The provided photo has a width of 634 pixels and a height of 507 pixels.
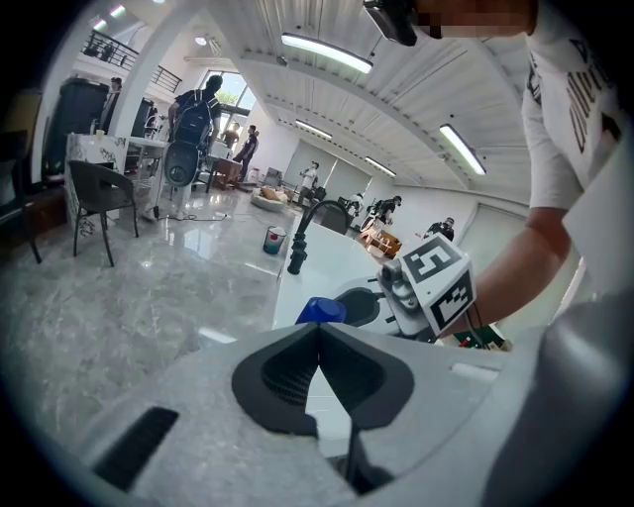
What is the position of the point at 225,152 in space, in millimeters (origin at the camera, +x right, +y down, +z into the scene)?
(-2342, -2485, 3074)

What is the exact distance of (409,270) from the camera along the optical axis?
0.499ft

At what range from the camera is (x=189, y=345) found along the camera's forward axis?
55.8 cm

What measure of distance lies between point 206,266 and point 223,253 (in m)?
0.27

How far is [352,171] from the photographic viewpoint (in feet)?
15.47

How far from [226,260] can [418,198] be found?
5.53 m

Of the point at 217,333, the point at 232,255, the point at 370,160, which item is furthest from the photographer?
the point at 370,160

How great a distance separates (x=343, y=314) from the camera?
0.569ft

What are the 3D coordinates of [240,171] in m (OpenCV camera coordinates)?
(-2.230, -2.276, 3.776)

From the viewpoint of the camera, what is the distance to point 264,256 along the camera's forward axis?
1631 mm

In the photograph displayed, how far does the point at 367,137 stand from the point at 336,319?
4.87m

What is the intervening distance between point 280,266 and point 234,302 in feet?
2.36

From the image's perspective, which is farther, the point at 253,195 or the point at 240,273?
the point at 253,195

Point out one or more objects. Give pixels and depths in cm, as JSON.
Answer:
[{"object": "black faucet", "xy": [296, 244], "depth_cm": 61.5}]

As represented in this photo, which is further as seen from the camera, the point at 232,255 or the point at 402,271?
the point at 232,255

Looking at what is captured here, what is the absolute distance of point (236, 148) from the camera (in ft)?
13.73

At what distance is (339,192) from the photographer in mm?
4930

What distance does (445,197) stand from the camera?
11.262 feet
